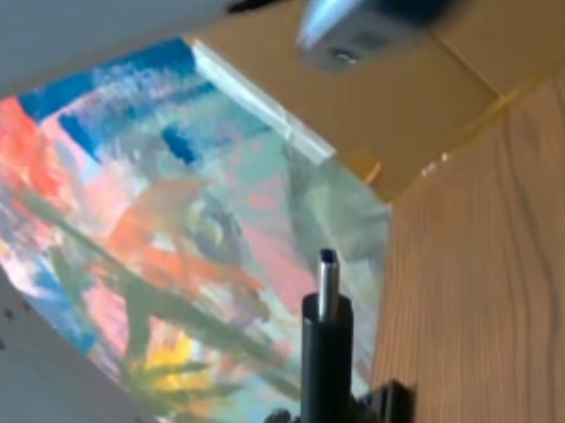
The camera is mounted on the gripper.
The estimated depth of the spot at x=335, y=184 from the camera is 89.7 centimetres.
For the spot at x=161, y=182 versus the spot at x=490, y=118, the deeper object is the spot at x=161, y=182.
The distance from the camera to the spot at x=237, y=206 comes out to 95.6 centimetres.
Measured in 3D, the distance from the spot at x=161, y=182 to the spot at x=490, y=118 is 49.3 centimetres.
Of the spot at x=244, y=344 and the spot at x=85, y=106, the one in front from the camera's view is the spot at x=85, y=106.
